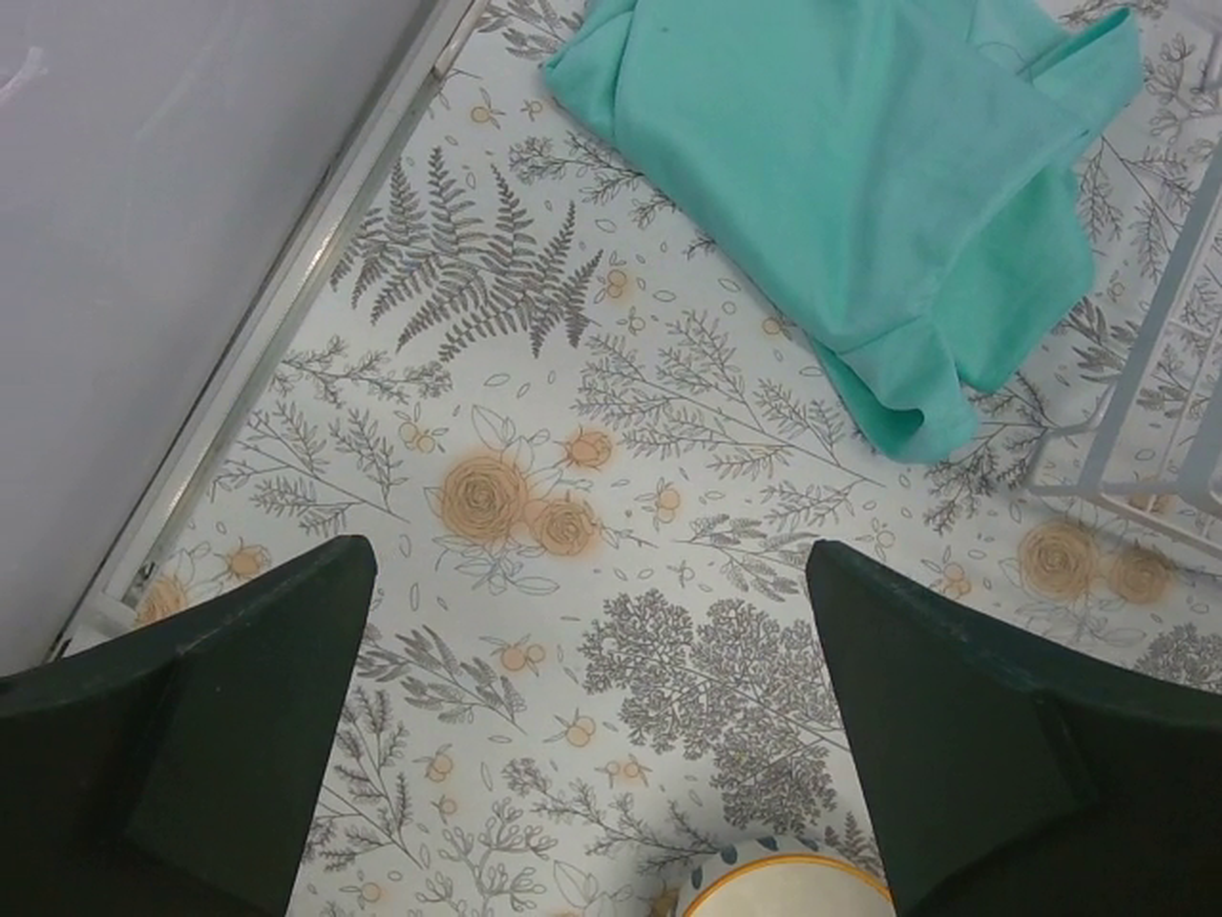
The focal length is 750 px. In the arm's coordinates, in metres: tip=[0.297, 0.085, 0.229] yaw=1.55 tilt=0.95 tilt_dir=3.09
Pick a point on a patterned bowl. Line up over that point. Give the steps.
Patterned bowl: at (770, 877)
Going straight down, the gripper lands at: (578, 537)
Error right in the picture ≈ 0.078 m
Error up in the picture ≈ -0.137 m
Picture right, in the arm's axes = (cos(yaw), sin(yaw)) = (cos(1.55), sin(1.55)) = (0.021, 1.000)
Picture up, in the arm's axes = (-sin(yaw), cos(yaw)) = (-1.000, 0.021)
Move = error right · picture right + error up · picture up = 0.078 · (0.021, 1.000) + (-0.137) · (-1.000, 0.021) = (0.139, 0.075) m
New position = tip + move = (0.297, 0.085) + (0.139, 0.075) = (0.436, 0.160) m
Length of the move = √(0.139² + 0.075²) = 0.158 m
Lined up before moving (within 0.02 m)? 0.158 ≥ 0.02, so no
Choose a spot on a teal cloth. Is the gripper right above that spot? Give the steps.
Teal cloth: at (871, 151)
Going straight down, the gripper lands at: (578, 537)
Error right in the picture ≈ 0.134 m
Error up in the picture ≈ 0.177 m
Picture right, in the arm's axes = (cos(yaw), sin(yaw)) = (cos(1.55), sin(1.55)) = (0.021, 1.000)
Picture up, in the arm's axes = (-sin(yaw), cos(yaw)) = (-1.000, 0.021)
Move = error right · picture right + error up · picture up = 0.134 · (0.021, 1.000) + 0.177 · (-1.000, 0.021) = (-0.174, 0.138) m
New position = tip + move = (0.297, 0.085) + (-0.174, 0.138) = (0.123, 0.223) m
Length of the move = √((-0.174)² + 0.138²) = 0.222 m
Lined up (within 0.02 m)? 0.222 ≥ 0.02, so no
